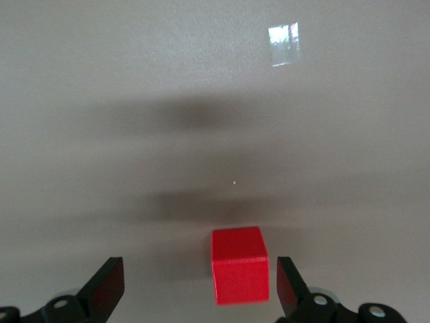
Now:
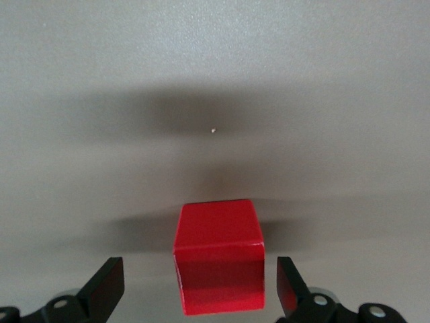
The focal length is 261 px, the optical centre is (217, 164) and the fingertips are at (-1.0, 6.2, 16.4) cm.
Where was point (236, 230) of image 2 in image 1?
[249, 249]
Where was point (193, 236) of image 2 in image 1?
[221, 253]
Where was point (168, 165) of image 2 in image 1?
[199, 199]
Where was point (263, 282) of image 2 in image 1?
[268, 284]
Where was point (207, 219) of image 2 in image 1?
[230, 241]
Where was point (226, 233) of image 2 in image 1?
[243, 252]
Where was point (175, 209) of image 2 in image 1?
[206, 233]
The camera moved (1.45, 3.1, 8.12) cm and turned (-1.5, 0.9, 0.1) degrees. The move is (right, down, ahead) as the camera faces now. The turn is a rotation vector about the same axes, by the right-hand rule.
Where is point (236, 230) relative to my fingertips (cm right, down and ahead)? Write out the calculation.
Match in image 1: (249, 249)
Lens distortion: small, but the point shifts too little to triangulate reliably
Depth by eye ~ 14.8 cm
Right of the camera = (x - centre x) * depth / focal length = (236 - 217) * 14.8 / 261 = 1.1 cm
Down from the camera = (y - centre y) * depth / focal length = (230 - 164) * 14.8 / 261 = 3.7 cm
Offset = (right, down, depth) - fingertips = (1.1, 3.7, 14.8) - (-1.0, 6.2, 16.4) = (2.1, -2.5, -1.6) cm
Would closing now pinch that exact spot? no
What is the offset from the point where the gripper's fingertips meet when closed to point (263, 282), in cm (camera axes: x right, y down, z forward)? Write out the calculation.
Match in image 1: (268, 284)
Lens distortion: small
Corrected for the turn = (268, 284) rotated by (1.5, -0.9, -0.1) degrees = (263, 275)
Disparity in y = 275 - 282 = -7 px, too small to triangulate
Depth by eye ~ 14.4 cm
Right of the camera = (x - centre x) * depth / focal length = (263 - 217) * 14.4 / 261 = 2.5 cm
Down from the camera = (y - centre y) * depth / focal length = (282 - 164) * 14.4 / 261 = 6.5 cm
Offset = (right, down, depth) - fingertips = (2.5, 6.5, 14.4) - (-1.0, 6.2, 16.4) = (3.5, 0.3, -2.0) cm
Would closing now pinch that exact spot? maybe
